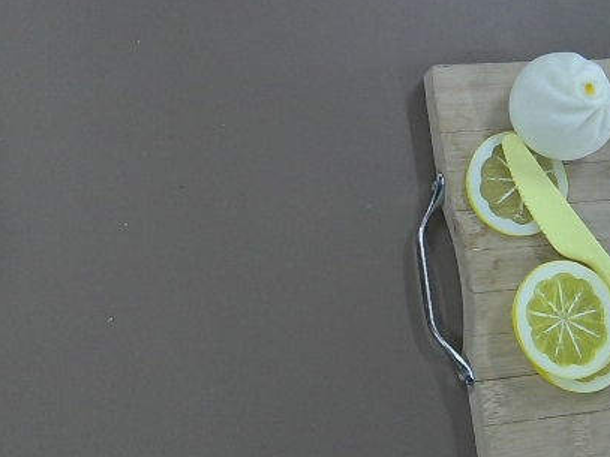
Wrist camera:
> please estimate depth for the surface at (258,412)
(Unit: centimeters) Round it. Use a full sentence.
The surface at (258,412) has a depth from the camera of 36 cm.
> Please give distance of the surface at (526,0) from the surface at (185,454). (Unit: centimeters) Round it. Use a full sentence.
The segment joining the surface at (526,0) and the surface at (185,454) has a length of 33 cm.
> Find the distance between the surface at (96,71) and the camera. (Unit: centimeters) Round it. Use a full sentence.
Measured from the camera, the surface at (96,71) is 38 cm away.
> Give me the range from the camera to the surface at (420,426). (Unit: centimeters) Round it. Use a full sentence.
Measured from the camera, the surface at (420,426) is 36 cm away.
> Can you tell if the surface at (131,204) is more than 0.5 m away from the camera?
No.
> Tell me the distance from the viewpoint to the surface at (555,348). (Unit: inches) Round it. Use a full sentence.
The distance from the camera to the surface at (555,348) is 14 in.
